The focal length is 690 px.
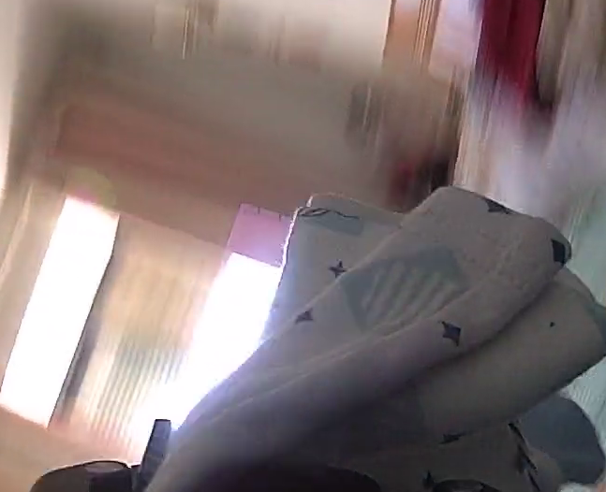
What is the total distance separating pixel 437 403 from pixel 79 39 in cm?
335.7

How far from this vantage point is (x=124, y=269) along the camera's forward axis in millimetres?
3732

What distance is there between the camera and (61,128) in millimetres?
3112

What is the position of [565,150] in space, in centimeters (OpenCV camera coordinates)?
(34.6, -12.6, 87.3)

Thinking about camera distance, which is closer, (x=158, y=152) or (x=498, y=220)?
(x=498, y=220)

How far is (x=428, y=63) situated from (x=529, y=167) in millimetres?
1078

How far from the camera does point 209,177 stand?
301.6 cm

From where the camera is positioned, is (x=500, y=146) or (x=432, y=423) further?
(x=500, y=146)

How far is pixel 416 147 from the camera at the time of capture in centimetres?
276.9

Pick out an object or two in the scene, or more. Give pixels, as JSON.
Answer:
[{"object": "bright window", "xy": [115, 315]}]

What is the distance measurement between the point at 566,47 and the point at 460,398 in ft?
2.377

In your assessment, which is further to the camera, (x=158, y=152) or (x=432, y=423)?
(x=158, y=152)

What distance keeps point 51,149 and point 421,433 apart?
3.262 metres

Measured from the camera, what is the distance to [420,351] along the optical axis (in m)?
0.100

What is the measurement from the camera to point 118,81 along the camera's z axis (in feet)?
10.367

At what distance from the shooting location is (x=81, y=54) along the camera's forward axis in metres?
3.168

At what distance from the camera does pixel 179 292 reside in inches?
145.71

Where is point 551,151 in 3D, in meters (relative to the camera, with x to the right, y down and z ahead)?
(0.337, -0.128, 0.906)
